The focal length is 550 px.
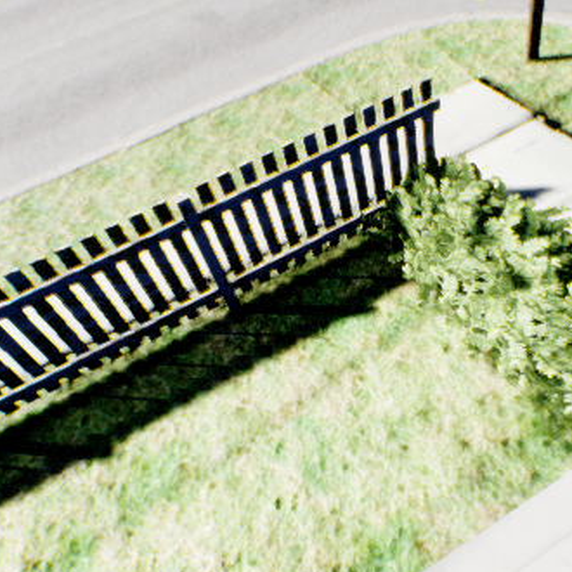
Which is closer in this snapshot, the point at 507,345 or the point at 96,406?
the point at 507,345

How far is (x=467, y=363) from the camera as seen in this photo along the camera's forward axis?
4.34 meters

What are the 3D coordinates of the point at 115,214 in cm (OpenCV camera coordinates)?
(-192, -78, 683)

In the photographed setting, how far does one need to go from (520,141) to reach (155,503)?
16.8 ft

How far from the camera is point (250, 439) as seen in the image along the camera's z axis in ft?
14.3

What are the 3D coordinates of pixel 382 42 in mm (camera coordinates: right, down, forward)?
(1434, -3453, 8296)

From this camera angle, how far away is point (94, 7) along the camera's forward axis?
12.2 metres

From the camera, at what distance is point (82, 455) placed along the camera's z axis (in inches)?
184

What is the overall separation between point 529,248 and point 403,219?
1.23 meters

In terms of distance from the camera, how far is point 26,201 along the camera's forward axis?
24.5 ft

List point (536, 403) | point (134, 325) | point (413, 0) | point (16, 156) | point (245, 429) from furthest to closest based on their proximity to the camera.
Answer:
1. point (413, 0)
2. point (16, 156)
3. point (134, 325)
4. point (245, 429)
5. point (536, 403)

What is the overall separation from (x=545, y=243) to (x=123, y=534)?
3817 mm

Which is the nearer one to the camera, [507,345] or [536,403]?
[536,403]

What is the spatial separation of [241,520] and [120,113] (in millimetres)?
6762

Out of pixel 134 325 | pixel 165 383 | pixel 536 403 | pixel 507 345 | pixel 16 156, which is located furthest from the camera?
pixel 16 156

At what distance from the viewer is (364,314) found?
16.3ft

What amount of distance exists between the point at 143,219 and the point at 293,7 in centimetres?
708

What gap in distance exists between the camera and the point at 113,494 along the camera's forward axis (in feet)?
14.2

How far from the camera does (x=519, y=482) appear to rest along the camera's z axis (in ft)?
11.7

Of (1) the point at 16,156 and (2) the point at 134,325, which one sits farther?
(1) the point at 16,156

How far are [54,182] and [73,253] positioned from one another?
3544 millimetres

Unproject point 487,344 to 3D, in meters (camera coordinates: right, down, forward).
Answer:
(1.57, 0.46, 4.12)

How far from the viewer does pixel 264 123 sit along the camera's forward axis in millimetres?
7472
